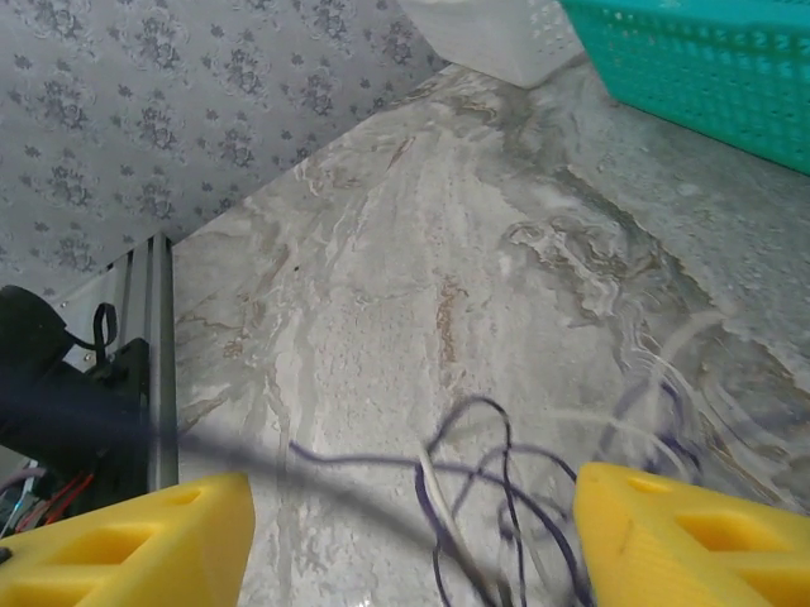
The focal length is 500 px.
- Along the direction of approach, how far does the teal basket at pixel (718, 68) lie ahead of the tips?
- 20.3 cm.
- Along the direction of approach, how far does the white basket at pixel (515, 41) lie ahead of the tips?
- 38.2 cm.
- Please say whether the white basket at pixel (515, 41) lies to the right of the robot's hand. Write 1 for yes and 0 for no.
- 1
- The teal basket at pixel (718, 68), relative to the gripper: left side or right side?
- Right.
